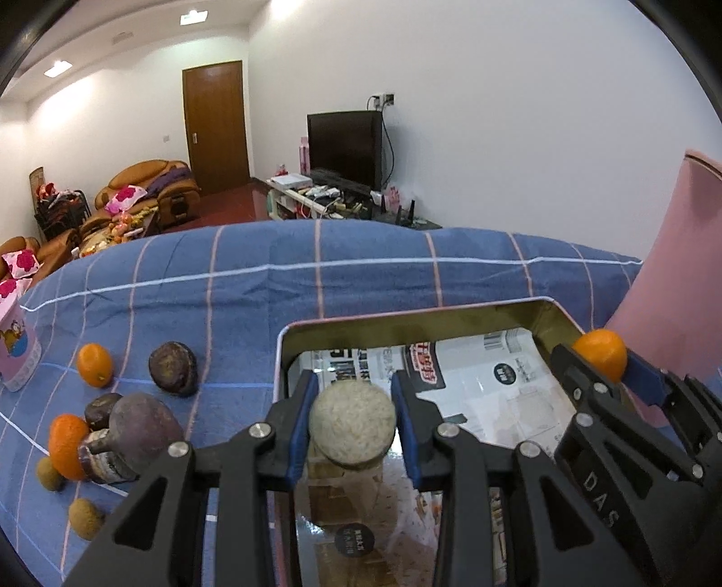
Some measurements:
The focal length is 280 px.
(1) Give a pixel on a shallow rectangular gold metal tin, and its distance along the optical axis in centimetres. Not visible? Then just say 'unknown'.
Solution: column 406, row 319, 16.7 centimeters
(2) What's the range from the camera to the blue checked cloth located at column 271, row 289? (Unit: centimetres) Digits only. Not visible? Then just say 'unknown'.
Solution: 20.0
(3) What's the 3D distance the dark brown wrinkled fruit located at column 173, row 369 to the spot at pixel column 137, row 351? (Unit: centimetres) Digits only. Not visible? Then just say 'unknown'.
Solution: 7.0
